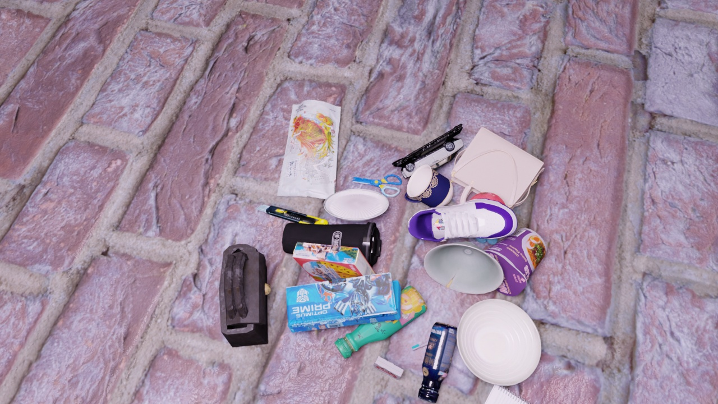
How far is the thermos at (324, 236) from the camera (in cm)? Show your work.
Edge pixels: (283, 229), (381, 245)
Real span across the view ≈ 23.0 cm
Apparent span = sqrt((381 - 283)^2 + (245 - 229)^2) = 99 px
Focal length ≈ 510 px
Distance = focal length * real span / apparent span = 510 * 23.0 / 99 = 118.5 cm
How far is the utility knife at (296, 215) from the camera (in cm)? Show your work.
Edge pixels: (257, 207), (326, 224)
Real span across the view ≈ 17.3 cm
Apparent span = sqrt((326 - 257)^2 + (224 - 207)^2) = 71 px
Distance = focal length * real span / apparent span = 510 * 17.3 / 71 = 124.3 cm
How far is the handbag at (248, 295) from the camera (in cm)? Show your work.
Edge pixels: (244, 244), (244, 345)
Real span across the view ≈ 21.6 cm
Apparent span = 345 - 244 = 101 px
Distance = focal length * real span / apparent span = 510 * 21.6 / 101 = 109.1 cm
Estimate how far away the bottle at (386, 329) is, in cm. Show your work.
Edge pixels: (339, 351), (420, 294)
Real span across the view ≈ 21.5 cm
Apparent span = sqrt((420 - 339)^2 + (351 - 294)^2) = 99 px
Distance = focal length * real span / apparent span = 510 * 21.5 / 99 = 110.8 cm
